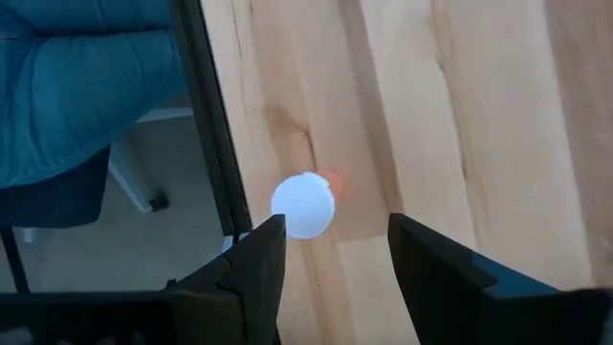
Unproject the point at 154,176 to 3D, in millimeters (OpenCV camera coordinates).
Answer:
(-567, 13, 1108)

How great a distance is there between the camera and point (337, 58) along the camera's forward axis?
183 mm

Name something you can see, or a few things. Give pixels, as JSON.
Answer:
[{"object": "orange bottle", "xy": [306, 203]}]

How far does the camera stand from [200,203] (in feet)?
3.564

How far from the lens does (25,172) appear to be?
1.851 ft

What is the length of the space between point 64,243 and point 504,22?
1.568 meters

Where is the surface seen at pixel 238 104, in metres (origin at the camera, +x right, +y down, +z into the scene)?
(-0.048, -0.044, 0.199)

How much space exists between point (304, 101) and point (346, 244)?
0.092 meters

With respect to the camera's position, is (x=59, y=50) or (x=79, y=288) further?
(x=79, y=288)

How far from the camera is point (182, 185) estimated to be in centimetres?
109.2

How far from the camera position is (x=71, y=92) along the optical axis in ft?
1.865

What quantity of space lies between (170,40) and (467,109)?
63.2cm

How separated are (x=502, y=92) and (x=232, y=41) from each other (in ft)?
0.528

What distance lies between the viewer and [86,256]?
1210 millimetres

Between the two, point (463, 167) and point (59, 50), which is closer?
point (463, 167)

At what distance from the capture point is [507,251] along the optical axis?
0.174m

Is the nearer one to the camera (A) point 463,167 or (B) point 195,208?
(A) point 463,167

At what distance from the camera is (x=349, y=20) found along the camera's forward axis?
179mm
